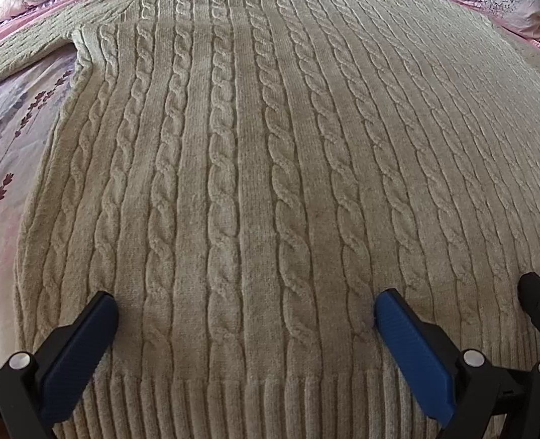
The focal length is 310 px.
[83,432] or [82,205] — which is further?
[82,205]

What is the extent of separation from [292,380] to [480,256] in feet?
0.35

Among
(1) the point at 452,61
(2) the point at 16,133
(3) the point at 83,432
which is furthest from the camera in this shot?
(1) the point at 452,61

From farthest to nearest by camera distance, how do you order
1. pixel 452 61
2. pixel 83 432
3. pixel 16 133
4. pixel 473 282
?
1. pixel 452 61
2. pixel 16 133
3. pixel 473 282
4. pixel 83 432

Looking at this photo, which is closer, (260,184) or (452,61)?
(260,184)

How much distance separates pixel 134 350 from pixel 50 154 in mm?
115

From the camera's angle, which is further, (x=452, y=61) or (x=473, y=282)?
(x=452, y=61)

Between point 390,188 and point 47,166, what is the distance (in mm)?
176

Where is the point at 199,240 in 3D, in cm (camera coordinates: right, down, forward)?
(-2.8, 0.8, 12.0)

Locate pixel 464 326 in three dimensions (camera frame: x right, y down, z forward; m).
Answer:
(0.087, 0.047, 0.111)

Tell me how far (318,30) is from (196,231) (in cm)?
18.2

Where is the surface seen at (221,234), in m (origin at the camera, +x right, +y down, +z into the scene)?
(-0.019, 0.006, 0.121)

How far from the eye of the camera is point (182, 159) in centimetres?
13.6

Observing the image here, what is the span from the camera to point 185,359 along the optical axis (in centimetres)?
10.0

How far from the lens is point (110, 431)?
3.27 inches

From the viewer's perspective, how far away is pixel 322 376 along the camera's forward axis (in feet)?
0.33

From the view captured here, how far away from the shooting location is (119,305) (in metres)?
0.11

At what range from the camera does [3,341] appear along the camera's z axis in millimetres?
95

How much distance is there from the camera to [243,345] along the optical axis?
10.5 centimetres

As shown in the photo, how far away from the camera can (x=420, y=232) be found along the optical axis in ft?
0.42

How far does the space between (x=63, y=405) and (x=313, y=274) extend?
0.319ft

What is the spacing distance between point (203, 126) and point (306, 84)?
69 millimetres

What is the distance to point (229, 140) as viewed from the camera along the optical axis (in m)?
0.14
